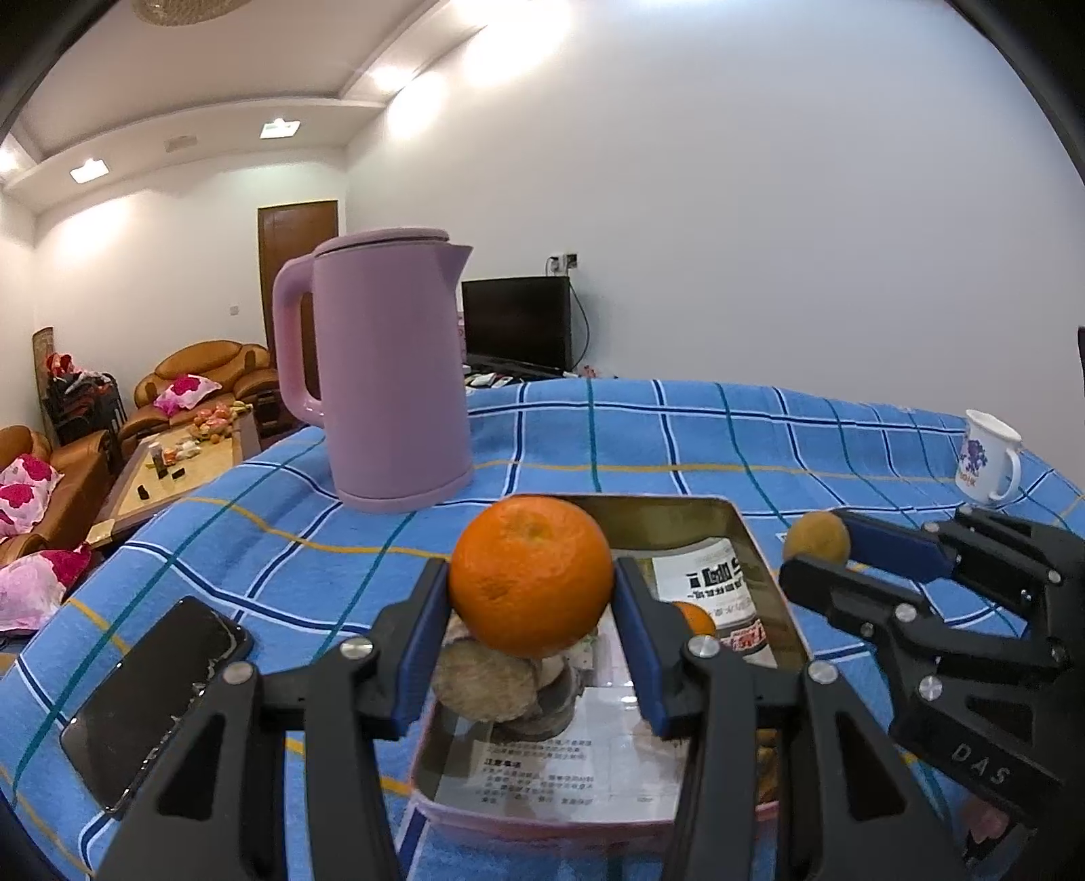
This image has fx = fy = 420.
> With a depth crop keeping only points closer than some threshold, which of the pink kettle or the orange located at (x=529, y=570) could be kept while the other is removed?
the orange
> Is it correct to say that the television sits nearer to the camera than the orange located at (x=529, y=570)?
no
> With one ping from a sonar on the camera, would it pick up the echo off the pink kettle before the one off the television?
yes
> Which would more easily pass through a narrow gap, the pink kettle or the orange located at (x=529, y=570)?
the orange
